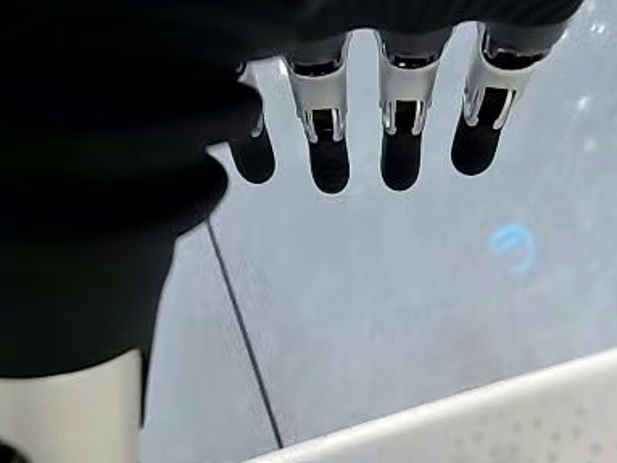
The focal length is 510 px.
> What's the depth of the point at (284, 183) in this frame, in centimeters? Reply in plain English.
The estimated depth of the point at (284, 183) from the camera is 69.1 centimeters.
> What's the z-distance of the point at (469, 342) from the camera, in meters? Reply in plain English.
Looking through the camera, the point at (469, 342) is about 0.523 meters away.
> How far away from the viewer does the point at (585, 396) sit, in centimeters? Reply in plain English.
Looking through the camera, the point at (585, 396) is about 21.7 centimeters away.
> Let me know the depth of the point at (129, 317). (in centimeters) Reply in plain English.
The point at (129, 317) has a depth from the camera of 7.1 centimeters.
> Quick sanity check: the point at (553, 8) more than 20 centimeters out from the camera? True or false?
False.
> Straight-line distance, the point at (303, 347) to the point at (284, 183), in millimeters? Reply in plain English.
As the crow flies, the point at (303, 347) to the point at (284, 183) is 219 millimeters.
